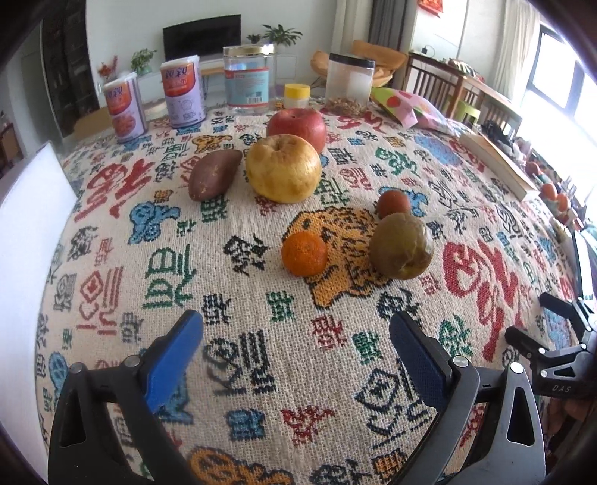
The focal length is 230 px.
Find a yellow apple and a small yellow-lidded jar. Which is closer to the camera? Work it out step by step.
Yellow apple: pixel (283, 165), depth ≈ 16.8 cm
Small yellow-lidded jar: pixel (297, 95), depth ≈ 32.6 cm
Compare the depths: 16.8 < 32.6
Closer: yellow apple
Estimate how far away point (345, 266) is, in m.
0.17
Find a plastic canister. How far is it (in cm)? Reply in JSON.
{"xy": [181, 74], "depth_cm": 23.5}
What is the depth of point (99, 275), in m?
0.14
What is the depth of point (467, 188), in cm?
25.4
